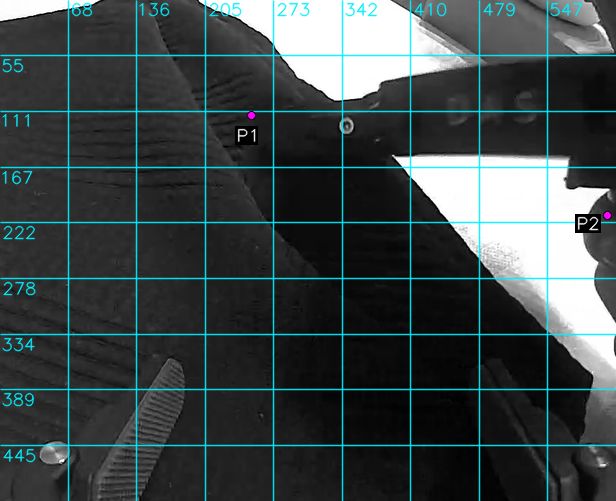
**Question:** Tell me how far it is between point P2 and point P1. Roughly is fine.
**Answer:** 155 mm

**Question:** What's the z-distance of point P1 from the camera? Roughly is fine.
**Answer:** 200 mm

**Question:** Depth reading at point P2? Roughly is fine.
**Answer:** 106 mm

